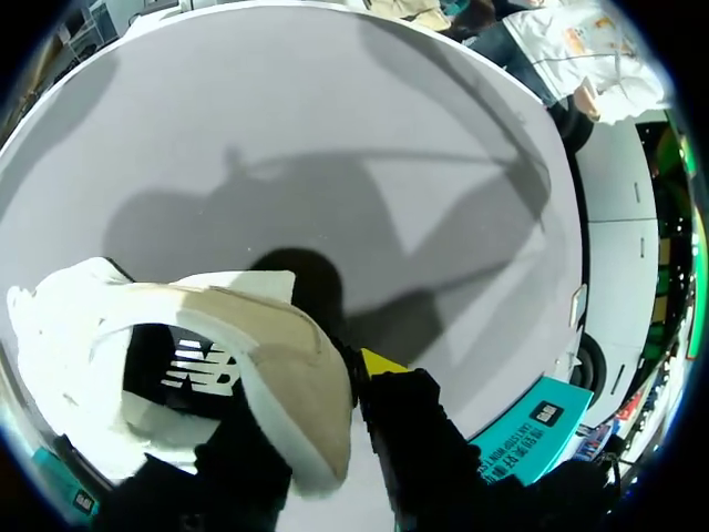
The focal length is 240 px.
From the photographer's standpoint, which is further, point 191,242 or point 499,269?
point 499,269

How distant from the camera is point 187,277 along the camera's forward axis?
0.135m

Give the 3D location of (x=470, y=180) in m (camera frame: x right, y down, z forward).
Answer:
(0.132, -0.092, 0.216)

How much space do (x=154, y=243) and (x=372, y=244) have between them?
0.167 meters

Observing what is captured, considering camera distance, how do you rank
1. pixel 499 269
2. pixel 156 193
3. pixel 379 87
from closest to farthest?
pixel 156 193 → pixel 379 87 → pixel 499 269

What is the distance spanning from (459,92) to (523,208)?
7.19 inches

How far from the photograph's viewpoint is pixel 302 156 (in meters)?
0.160

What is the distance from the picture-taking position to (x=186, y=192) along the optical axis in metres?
0.133

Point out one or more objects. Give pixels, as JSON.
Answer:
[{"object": "insole", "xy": [183, 371]}]

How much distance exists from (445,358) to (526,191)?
0.271m

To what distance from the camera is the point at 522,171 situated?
26.0 centimetres

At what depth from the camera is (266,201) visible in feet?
0.501

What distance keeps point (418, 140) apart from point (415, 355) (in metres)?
0.201

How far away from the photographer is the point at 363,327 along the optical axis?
7.03 inches

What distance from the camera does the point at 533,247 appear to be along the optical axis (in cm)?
26.8

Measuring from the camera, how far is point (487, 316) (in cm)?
23.0

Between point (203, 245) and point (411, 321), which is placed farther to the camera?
point (411, 321)

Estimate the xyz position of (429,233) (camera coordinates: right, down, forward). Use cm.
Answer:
(7.2, -2.8, 19.7)
